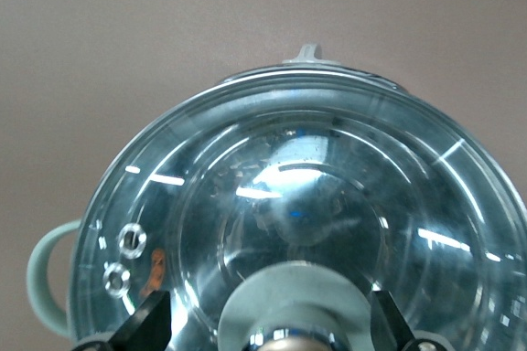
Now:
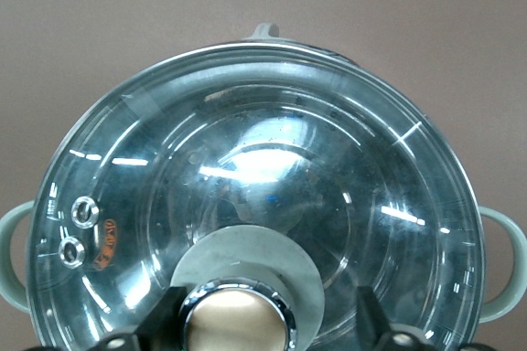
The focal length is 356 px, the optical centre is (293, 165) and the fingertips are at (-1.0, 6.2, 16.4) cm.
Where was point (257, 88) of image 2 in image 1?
[295, 111]
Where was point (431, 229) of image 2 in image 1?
[475, 255]
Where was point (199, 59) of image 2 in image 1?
[242, 88]
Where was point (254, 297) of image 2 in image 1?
[312, 343]
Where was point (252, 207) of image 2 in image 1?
[284, 227]
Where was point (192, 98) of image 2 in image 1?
[231, 122]
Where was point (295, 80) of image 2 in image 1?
[334, 104]
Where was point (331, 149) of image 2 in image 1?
[367, 169]
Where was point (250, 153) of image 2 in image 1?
[284, 172]
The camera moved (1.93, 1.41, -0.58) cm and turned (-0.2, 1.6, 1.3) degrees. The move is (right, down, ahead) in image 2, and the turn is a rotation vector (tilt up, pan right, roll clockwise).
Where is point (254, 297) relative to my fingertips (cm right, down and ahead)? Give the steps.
Same point in image 1: (312, 343)
Lens distortion: small
With the camera's turn undone = (312, 343) rotated by (0.2, -1.6, -1.3) degrees = (306, 341)
Disparity in x = 306 - 254 = 52 px
Pixels from centre = 306 - 293 = 13 px
Depth = (focal length * move right - pixels from centre * move ahead) / disparity = (356 * 1.93 - 13 * (-0.58)) / 52 = (687.08 - (-7.54)) / 52 = 694.62 / 52 = 13.4 cm
Right of the camera = (x - centre x) * depth / focal length = (254 - 293) * 13.4 / 356 = -1.5 cm
Down from the camera = (y - centre y) * depth / focal length = (297 - 165) * 13.4 / 356 = 5.0 cm
From the fingertips = (right, down, depth) - fingertips = (-1.5, 5.0, 13.4) - (-1.0, 6.2, 16.4) = (-0.5, -1.2, -3.0) cm
Would the fingertips close on that exact spot? maybe
